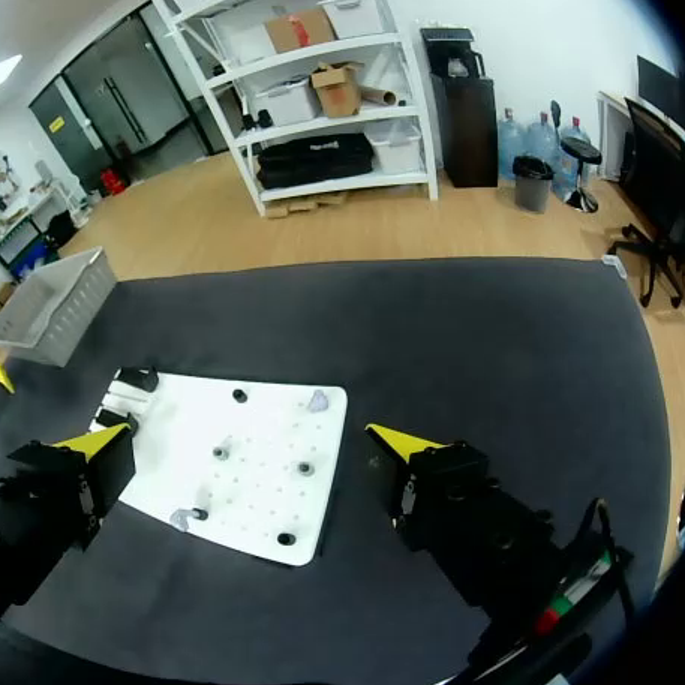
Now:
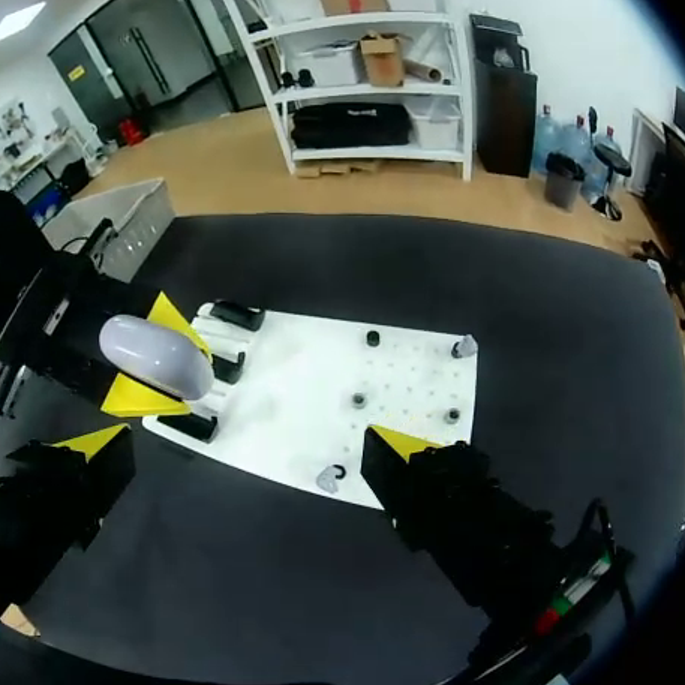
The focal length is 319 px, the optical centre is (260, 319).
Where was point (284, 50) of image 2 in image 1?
[245, 91]
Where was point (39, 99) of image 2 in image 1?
[22, 152]
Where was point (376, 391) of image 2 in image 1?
[237, 447]
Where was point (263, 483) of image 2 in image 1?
[147, 519]
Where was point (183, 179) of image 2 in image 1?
[161, 228]
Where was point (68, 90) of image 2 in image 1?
[49, 142]
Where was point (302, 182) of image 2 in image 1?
[272, 222]
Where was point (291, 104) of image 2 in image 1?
[256, 145]
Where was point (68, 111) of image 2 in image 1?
[50, 163]
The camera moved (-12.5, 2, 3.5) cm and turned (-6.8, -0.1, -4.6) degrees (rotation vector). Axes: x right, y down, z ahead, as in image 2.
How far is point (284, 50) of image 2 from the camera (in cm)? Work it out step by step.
Match in image 1: (245, 91)
Lens distortion: too large to triangulate
Depth ≈ 149.3 cm
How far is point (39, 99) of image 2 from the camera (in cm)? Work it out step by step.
Match in image 1: (22, 152)
Lens distortion: too large to triangulate
Depth ≈ 264.5 cm
